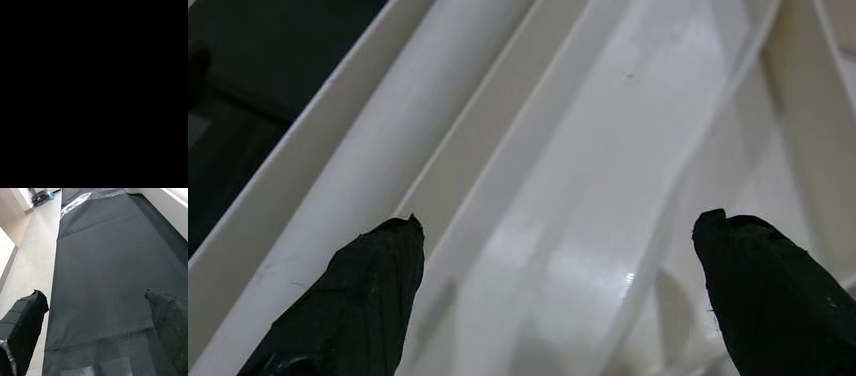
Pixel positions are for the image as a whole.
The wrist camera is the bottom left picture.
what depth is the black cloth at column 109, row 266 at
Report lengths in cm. about 19cm
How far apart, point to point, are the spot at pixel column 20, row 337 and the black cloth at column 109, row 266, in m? about 0.14m
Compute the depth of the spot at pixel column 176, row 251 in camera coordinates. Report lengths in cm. about 16cm
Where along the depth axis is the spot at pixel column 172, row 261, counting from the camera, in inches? about 6in
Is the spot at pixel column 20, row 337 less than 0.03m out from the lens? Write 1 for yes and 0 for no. 0
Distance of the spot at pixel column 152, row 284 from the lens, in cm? about 16cm
